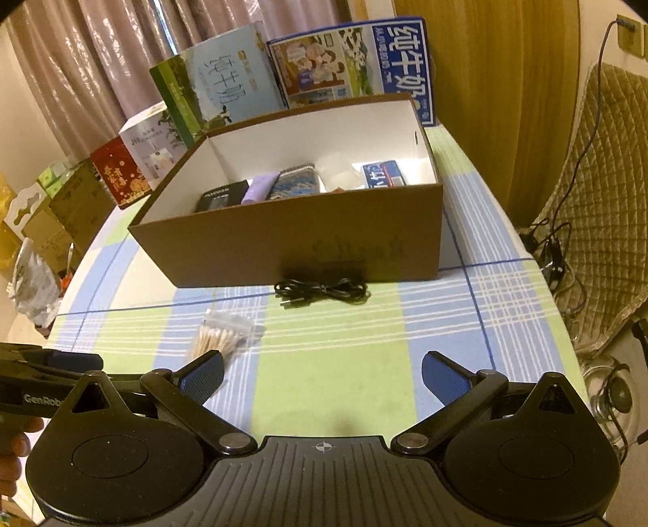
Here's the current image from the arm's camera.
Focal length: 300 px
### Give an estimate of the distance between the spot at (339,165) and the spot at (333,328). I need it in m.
0.294 metres.

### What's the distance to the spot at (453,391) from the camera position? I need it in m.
0.098 metres.

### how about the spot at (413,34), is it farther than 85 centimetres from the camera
No.

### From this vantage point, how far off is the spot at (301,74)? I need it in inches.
18.1 inches.

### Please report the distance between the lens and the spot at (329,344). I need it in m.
0.291 metres.

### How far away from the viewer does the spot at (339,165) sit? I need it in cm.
47.5 centimetres.

